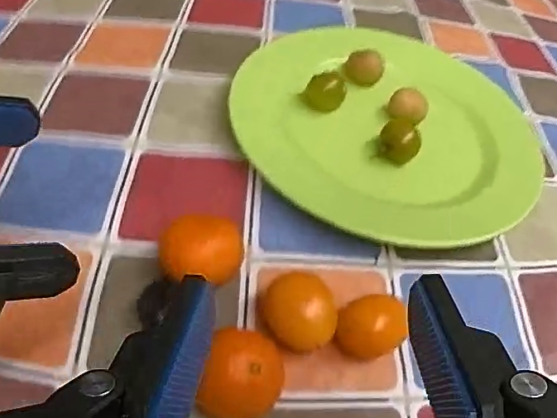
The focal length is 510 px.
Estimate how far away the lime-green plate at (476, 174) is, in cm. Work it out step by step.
Actual size ≈ 21.5 cm
Edges: (231, 86), (539, 189)
Size in the image = √((539 − 231)² + (189 − 86)²) = 325 px
Depth = focal length × actual size ÷ size in the image = 510 × 21.5 ÷ 325 = 33.7 cm
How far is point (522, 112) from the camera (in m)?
0.37
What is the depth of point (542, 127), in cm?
40.3
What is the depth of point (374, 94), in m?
0.38
